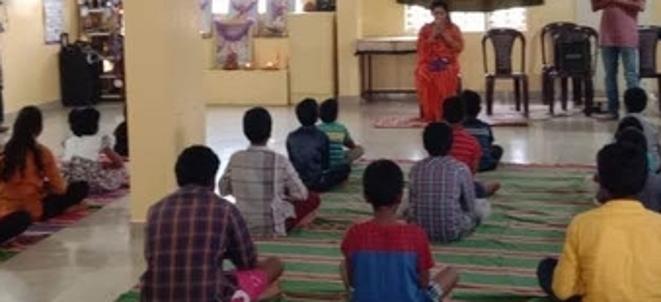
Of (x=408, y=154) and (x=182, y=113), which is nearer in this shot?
(x=182, y=113)

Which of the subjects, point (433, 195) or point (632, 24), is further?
point (632, 24)

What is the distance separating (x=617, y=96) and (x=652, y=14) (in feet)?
6.79

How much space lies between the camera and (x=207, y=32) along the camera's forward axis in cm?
1355

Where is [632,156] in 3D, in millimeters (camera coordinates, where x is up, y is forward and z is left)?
(-22, 4149, -1143)

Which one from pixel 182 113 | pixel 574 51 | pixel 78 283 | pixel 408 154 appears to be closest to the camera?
pixel 78 283

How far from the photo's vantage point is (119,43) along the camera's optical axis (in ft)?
45.6

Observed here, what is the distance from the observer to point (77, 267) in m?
5.94

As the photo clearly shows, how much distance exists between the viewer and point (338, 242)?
619 centimetres

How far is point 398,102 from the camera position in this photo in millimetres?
12957

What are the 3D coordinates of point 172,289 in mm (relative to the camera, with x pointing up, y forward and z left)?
(-580, 4619, 663)

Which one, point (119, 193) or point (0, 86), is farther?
point (0, 86)

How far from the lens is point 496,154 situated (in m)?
8.37

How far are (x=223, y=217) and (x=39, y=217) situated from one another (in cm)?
282

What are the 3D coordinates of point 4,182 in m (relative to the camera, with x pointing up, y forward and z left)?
(-0.19, 6.75, 2.00)

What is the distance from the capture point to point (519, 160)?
8767 millimetres

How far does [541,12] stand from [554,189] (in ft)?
18.8

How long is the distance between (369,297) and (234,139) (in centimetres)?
587

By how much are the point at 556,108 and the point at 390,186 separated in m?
7.83

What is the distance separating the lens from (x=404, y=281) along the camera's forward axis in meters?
4.54

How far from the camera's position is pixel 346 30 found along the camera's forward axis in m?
12.9

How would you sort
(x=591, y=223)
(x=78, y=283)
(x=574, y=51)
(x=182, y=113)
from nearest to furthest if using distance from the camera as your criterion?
1. (x=591, y=223)
2. (x=78, y=283)
3. (x=182, y=113)
4. (x=574, y=51)

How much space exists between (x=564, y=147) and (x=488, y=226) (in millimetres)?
3148
